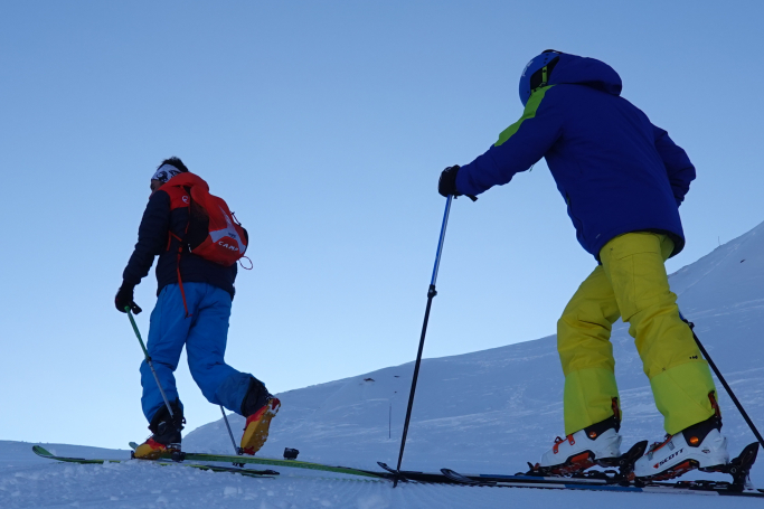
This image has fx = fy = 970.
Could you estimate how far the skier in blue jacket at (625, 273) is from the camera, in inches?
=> Estimated at 156.0 inches.
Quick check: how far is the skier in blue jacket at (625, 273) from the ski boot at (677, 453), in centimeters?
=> About 75.0 centimeters, straight-line.
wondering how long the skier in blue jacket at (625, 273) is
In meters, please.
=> That's around 1.920 meters.
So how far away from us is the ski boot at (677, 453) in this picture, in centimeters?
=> Close to 369.6 centimeters.
